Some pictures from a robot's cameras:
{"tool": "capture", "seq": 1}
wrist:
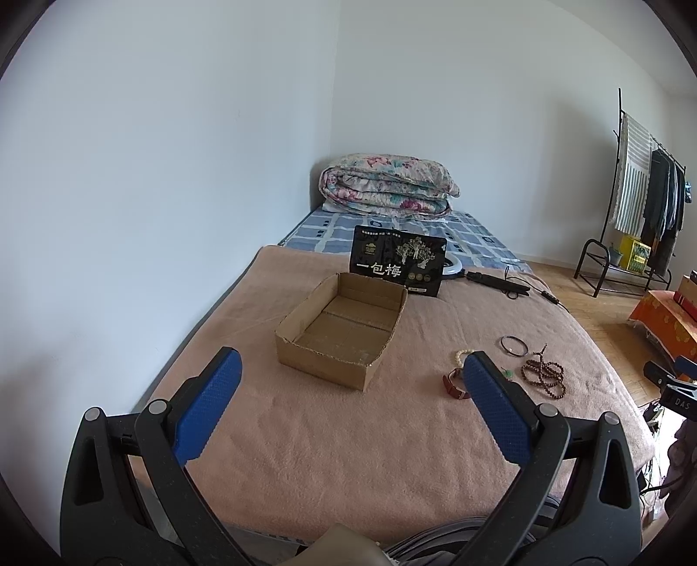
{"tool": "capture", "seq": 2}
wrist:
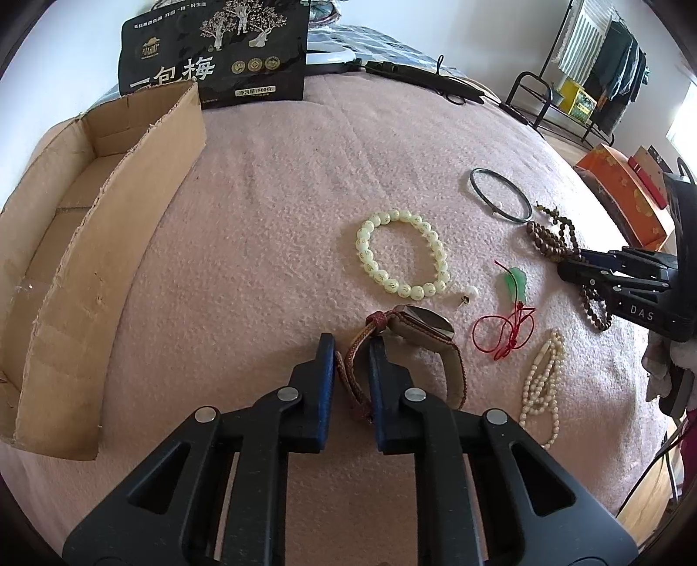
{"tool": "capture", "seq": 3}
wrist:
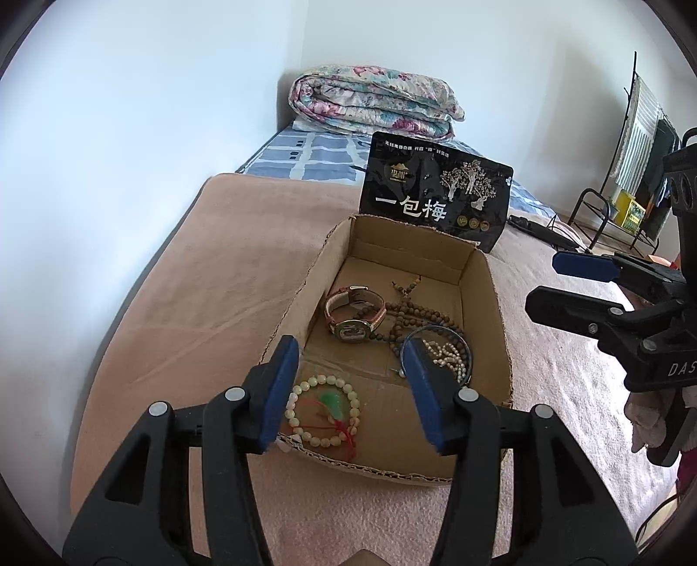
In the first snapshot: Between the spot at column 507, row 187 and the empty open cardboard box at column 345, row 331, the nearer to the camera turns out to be the empty open cardboard box at column 345, row 331.
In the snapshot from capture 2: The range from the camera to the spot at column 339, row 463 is 96 mm.
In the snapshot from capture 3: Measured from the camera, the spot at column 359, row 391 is 207 mm away.
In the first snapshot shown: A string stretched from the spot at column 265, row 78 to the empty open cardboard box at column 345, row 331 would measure 720 mm.
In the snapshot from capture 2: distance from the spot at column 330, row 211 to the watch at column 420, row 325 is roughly 93 mm
